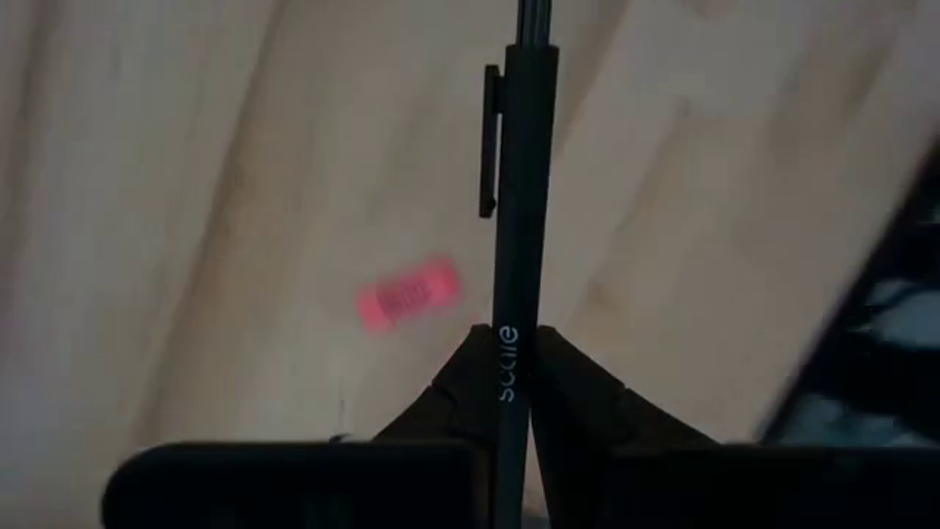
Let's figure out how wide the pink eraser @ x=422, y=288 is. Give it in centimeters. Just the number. 2.1
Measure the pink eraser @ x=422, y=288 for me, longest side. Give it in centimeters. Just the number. 5.2
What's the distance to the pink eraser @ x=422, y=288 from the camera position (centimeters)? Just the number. 23.9
